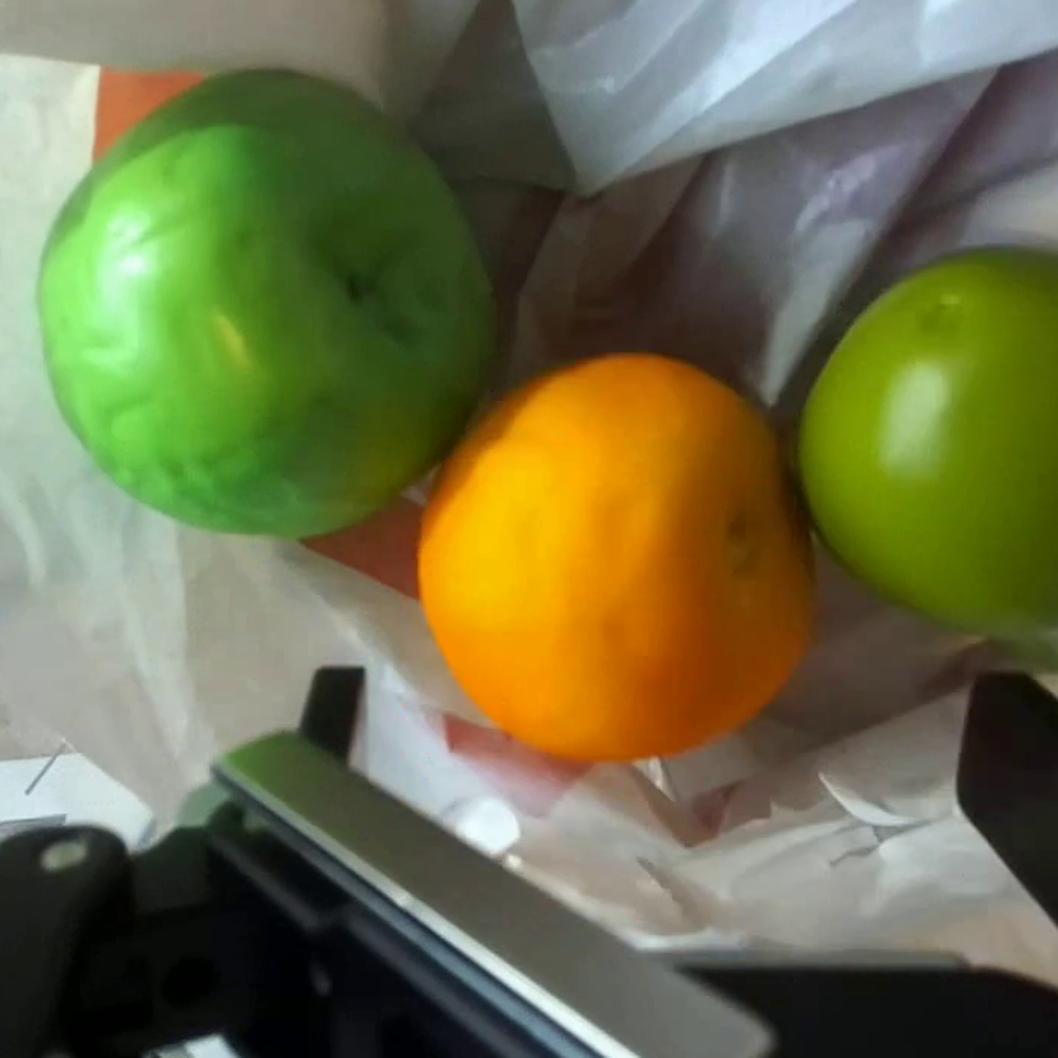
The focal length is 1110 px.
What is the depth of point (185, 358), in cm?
15.2
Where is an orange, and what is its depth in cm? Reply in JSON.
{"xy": [615, 562], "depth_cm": 16.4}
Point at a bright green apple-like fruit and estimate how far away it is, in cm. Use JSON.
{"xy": [264, 302], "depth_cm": 15.2}
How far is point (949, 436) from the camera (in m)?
0.159
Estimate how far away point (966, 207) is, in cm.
19.6
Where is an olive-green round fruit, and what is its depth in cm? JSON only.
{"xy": [1016, 439], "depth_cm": 15.5}
